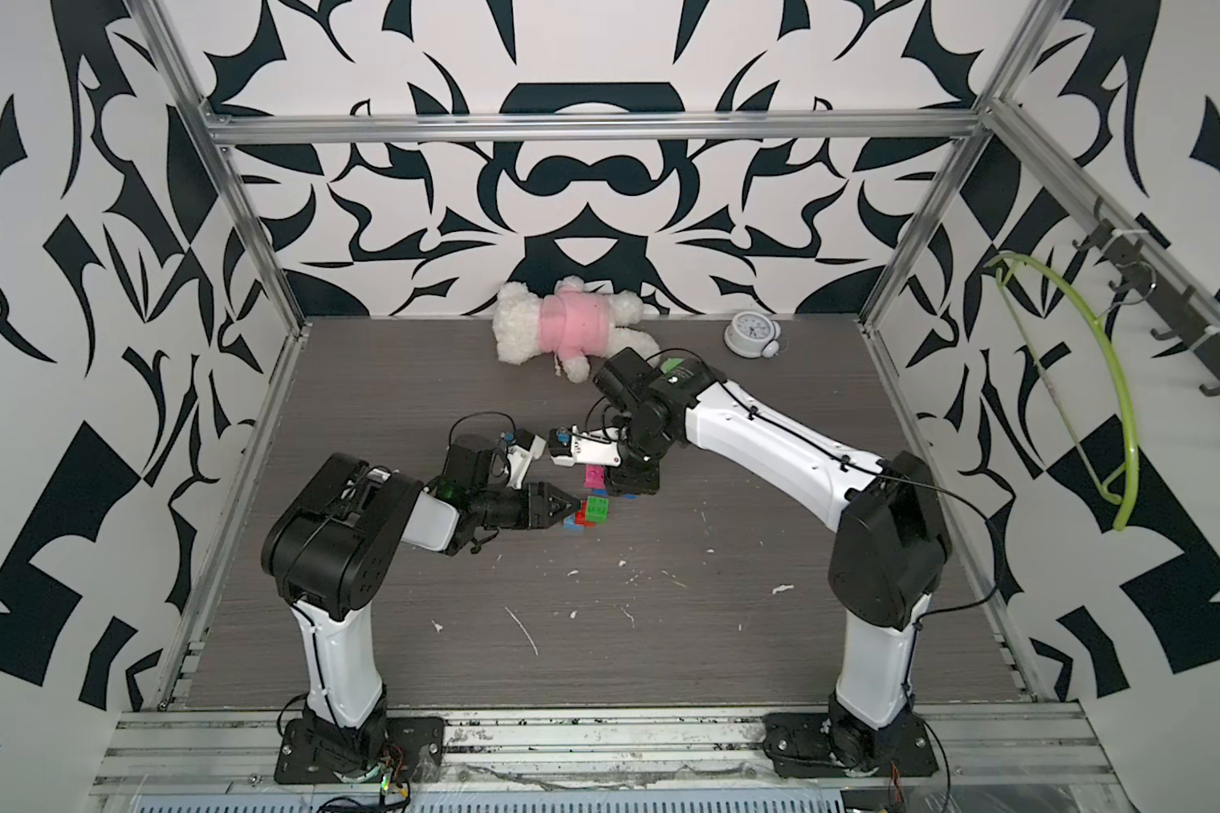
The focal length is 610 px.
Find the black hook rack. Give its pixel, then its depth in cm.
(1197, 337), 61.1 cm
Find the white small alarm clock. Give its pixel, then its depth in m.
(754, 335), 1.160 m
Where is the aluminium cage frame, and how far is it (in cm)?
(1030, 786), 73.5 cm
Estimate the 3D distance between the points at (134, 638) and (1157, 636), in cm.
124.7
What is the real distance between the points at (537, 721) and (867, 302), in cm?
101.0
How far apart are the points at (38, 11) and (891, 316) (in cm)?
139.7
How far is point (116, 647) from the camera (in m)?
0.780
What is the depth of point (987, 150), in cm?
96.0
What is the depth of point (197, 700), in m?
0.804
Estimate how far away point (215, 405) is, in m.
1.010
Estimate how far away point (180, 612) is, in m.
0.909
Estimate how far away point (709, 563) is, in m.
0.917
